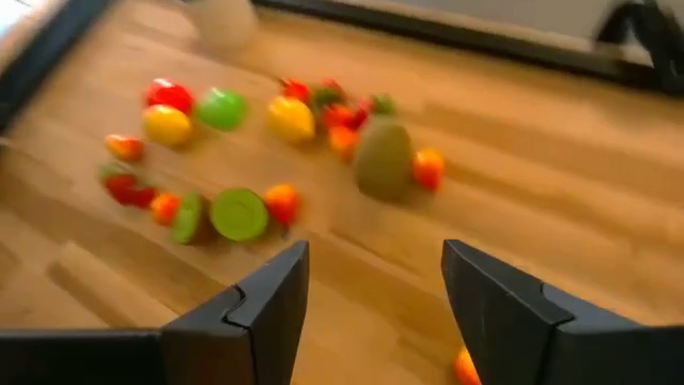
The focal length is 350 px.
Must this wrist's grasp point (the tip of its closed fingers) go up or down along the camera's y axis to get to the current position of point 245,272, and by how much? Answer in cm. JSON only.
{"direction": "down", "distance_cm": 5.6}

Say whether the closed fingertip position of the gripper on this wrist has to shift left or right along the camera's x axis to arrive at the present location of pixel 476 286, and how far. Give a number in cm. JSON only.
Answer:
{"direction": "right", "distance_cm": 2.0}

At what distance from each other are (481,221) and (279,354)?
25.6cm

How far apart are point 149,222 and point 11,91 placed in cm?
33.5

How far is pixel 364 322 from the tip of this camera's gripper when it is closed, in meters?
0.198

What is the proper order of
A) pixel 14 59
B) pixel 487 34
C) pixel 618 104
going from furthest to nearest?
1. pixel 14 59
2. pixel 487 34
3. pixel 618 104

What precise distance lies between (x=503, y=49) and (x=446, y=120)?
95 mm

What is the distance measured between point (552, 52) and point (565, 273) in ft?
0.686

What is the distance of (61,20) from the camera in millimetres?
524

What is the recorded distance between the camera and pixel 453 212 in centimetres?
30.3

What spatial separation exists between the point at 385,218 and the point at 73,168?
39.3 cm

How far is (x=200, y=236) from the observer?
0.324 meters

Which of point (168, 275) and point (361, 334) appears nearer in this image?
point (361, 334)

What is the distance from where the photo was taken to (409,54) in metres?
0.376

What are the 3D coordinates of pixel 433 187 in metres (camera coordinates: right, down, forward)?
(0.076, -0.004, 0.310)

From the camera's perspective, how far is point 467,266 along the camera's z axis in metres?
0.087

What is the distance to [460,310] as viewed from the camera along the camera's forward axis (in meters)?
0.093

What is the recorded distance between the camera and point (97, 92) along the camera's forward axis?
0.465 meters

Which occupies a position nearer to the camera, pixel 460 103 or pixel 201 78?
pixel 460 103

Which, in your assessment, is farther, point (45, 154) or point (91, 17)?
point (91, 17)

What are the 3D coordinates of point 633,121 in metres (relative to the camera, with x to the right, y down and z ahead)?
(0.248, -0.062, 0.297)

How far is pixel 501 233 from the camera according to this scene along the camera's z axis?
28.8cm

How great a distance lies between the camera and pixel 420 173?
299mm

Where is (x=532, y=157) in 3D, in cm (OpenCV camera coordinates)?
(16.3, -3.1, 30.5)

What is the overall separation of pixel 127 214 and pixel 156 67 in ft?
0.676

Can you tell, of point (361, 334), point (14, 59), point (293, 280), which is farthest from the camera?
point (14, 59)

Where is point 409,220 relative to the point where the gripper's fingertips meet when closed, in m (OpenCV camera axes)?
(0.044, 0.007, 0.200)
